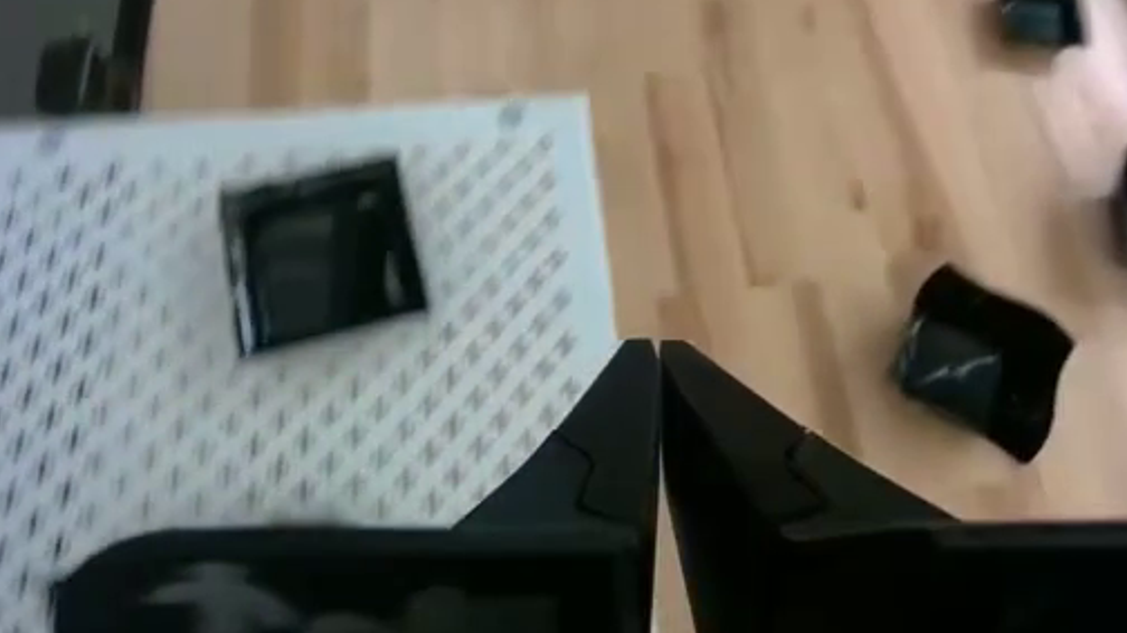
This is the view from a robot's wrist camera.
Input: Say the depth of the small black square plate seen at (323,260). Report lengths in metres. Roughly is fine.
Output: 0.25 m
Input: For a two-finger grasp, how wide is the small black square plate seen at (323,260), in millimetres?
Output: 60 mm
